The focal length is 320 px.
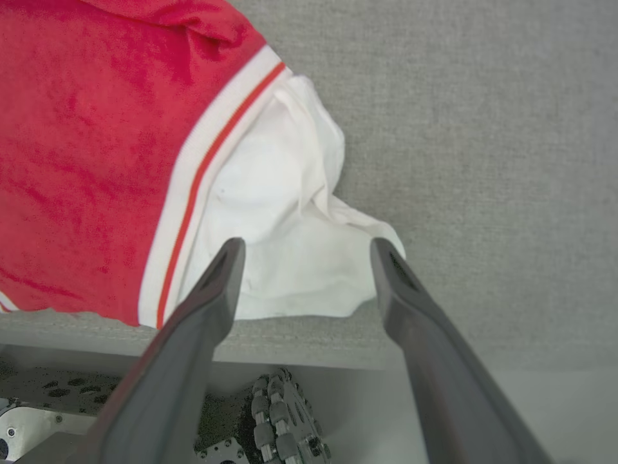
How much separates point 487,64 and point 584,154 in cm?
7.0

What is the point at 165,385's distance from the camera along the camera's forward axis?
6.2cm

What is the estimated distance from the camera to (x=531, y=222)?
16.4 cm

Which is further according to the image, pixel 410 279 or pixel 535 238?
pixel 535 238

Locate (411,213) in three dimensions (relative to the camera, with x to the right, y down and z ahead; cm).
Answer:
(5.2, -0.9, 16.0)

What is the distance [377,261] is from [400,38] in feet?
0.394

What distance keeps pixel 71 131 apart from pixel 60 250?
2.27 inches

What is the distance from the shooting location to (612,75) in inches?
6.27

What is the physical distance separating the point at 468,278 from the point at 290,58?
143mm

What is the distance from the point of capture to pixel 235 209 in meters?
0.143

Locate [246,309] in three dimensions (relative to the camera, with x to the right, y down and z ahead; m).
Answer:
(-0.031, 0.039, 0.157)

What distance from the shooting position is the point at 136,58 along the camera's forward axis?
0.464 ft

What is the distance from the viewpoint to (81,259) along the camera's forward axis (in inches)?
5.92

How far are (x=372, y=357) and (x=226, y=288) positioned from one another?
0.114 m

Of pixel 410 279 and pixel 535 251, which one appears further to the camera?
pixel 535 251

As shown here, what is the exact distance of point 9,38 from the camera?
0.456ft

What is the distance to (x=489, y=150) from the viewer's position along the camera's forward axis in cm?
16.0

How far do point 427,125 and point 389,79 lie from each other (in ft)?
0.097

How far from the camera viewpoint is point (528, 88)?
0.518ft

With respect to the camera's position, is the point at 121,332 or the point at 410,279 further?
the point at 121,332

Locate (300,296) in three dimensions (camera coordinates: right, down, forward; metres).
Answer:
(-0.004, 0.032, 0.157)
